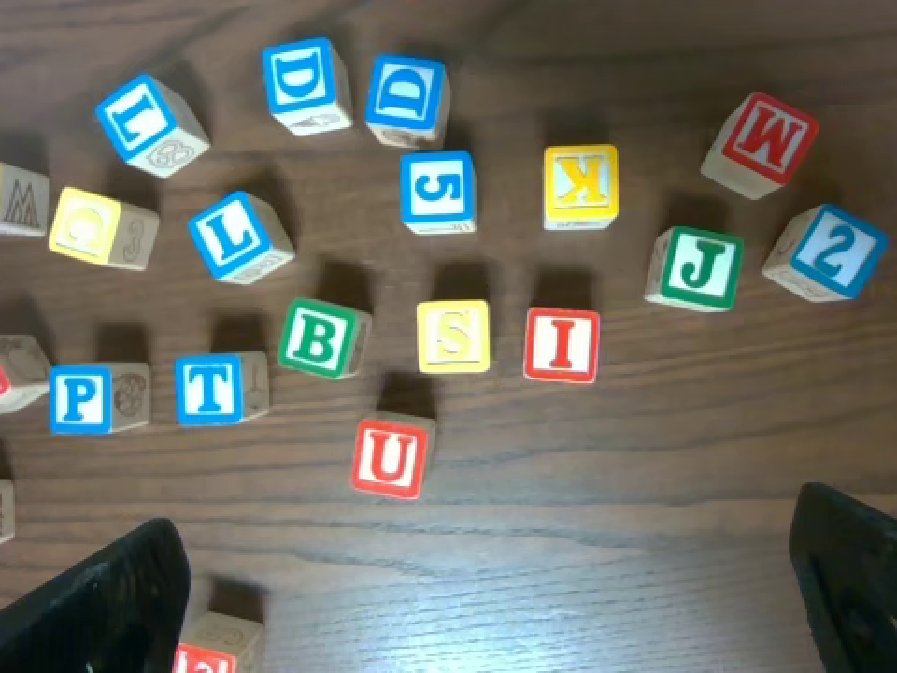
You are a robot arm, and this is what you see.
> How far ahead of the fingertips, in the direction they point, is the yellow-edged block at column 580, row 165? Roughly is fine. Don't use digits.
One hundred eighty-six millimetres
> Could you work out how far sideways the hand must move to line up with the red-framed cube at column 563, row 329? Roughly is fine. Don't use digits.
Right: thirty-eight millimetres
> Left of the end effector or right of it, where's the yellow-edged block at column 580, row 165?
Right
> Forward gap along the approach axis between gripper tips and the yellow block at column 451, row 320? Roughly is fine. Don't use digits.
One hundred sixty-four millimetres
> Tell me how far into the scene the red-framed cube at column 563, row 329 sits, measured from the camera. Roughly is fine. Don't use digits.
Two hundred fifty-two millimetres
